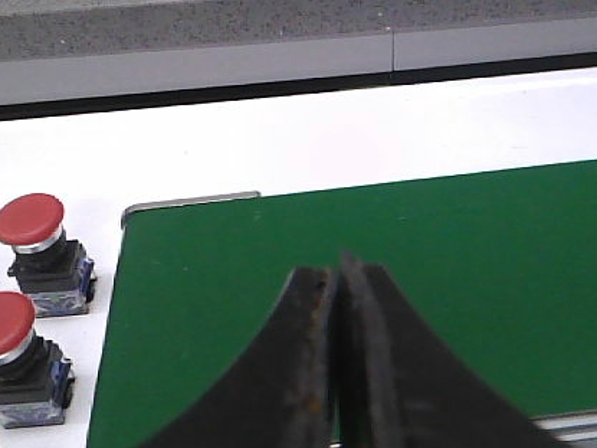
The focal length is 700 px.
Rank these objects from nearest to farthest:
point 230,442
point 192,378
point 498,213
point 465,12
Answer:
1. point 230,442
2. point 192,378
3. point 498,213
4. point 465,12

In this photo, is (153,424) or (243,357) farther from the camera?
(153,424)

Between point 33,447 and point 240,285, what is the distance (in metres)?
0.141

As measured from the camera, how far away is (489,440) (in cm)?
6.6

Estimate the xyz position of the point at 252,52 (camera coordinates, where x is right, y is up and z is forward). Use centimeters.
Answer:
(-3.7, 13.7, 55.8)

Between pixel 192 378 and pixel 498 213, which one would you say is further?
pixel 498 213

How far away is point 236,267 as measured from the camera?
1.229 ft

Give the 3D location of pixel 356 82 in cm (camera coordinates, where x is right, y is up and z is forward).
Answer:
(4.9, 11.9, 58.7)

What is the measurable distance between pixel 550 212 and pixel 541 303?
6.2cm

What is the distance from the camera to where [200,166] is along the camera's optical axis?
53.2 cm

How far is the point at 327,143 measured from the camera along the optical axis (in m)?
0.538

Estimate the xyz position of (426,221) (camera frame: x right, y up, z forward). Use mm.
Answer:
(70, 2, 384)

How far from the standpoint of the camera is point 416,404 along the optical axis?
0.074 meters

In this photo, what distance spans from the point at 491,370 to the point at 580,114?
29.5 centimetres

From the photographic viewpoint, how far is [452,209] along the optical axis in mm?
387

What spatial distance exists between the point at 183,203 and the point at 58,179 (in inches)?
6.74

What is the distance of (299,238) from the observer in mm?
384

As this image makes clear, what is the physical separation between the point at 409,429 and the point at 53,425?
37.2 cm

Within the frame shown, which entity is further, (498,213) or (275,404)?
(498,213)

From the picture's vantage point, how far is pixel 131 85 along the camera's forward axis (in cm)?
58.2

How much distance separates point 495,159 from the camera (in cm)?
51.1

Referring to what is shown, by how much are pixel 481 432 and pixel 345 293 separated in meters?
0.047

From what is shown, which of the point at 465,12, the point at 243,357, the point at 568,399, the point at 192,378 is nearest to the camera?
the point at 243,357
